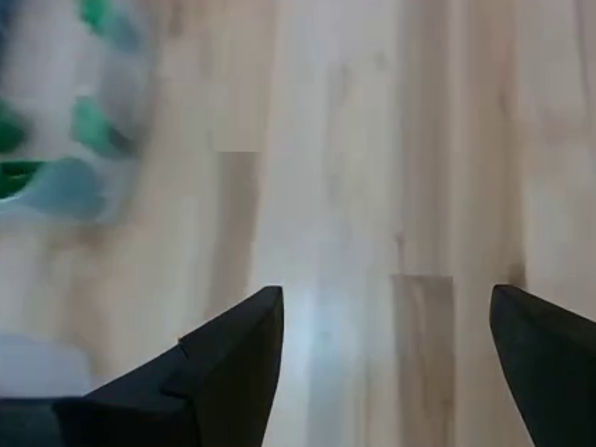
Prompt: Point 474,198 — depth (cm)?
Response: approximately 28.7 cm

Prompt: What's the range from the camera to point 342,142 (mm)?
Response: approximately 317 mm

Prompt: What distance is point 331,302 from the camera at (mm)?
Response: approximately 290 mm

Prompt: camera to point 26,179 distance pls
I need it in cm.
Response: approximately 32.0 cm

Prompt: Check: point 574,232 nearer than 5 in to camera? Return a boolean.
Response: false

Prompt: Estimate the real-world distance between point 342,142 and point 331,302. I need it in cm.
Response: approximately 11.1 cm

